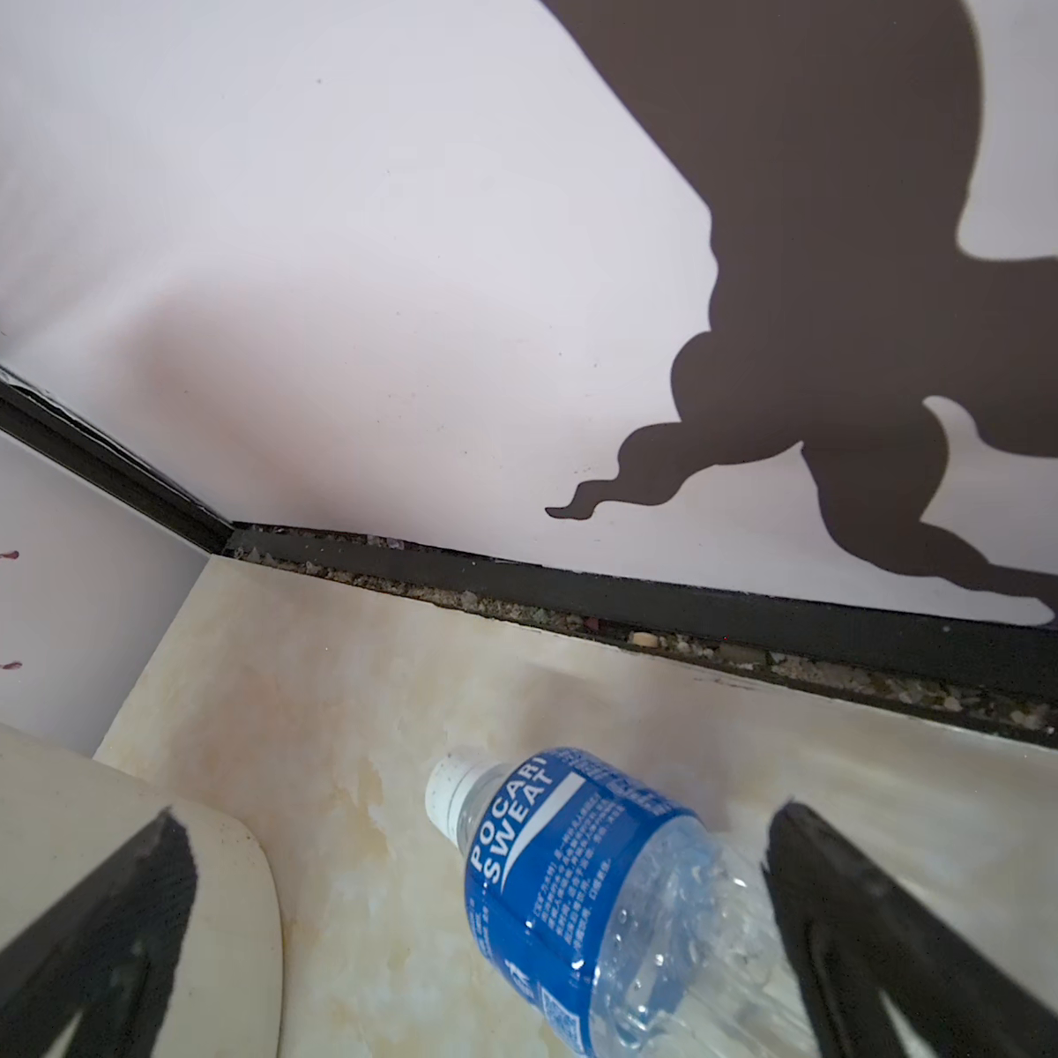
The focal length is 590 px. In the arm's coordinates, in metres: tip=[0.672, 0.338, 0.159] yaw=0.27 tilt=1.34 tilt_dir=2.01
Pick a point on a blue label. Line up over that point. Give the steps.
Blue label: at (569, 824)
Spot straight below the gripper: (746, 983)
Error right in the picture ≈ -0.020 m
Error up in the picture ≈ 0.026 m
Picture right, in the arm's axes = (cos(yaw), sin(yaw)) = (cos(0.27), sin(0.27)) = (0.964, 0.267)
Picture up, in the arm's axes = (-sin(yaw), cos(yaw)) = (-0.267, 0.964)
Move = error right × picture right + error up × picture up = -0.020 × (0.964, 0.267) + 0.026 × (-0.267, 0.964) = (-0.026, 0.020) m
Target = tip + move = (0.672, 0.338) + (-0.026, 0.020) = (0.646, 0.358) m
Length of the move = √((-0.026)² + 0.020²) = 0.033 m
Lined up to begin with (within 0.02 m)? 0.033 ≥ 0.02, so no
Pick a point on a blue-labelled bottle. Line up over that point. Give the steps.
Blue-labelled bottle: at (622, 923)
Spot straight below the gripper: (746, 983)
Error right in the picture ≈ -0.011 m
Error up in the picture ≈ 0.005 m
Picture right, in the arm's axes = (cos(yaw), sin(yaw)) = (cos(0.27), sin(0.27)) = (0.964, 0.267)
Picture up, in the arm's axes = (-sin(yaw), cos(yaw)) = (-0.267, 0.964)
Move = error right × picture right + error up × picture up = -0.011 × (0.964, 0.267) + 0.005 × (-0.267, 0.964) = (-0.012, 0.002) m
Target = tip + move = (0.672, 0.338) + (-0.012, 0.002) = (0.660, 0.340) m
Length of the move = √((-0.012)² + 0.002²) = 0.012 m
Lined up to begin with (within 0.02 m)? 0.012 < 0.02, so yes
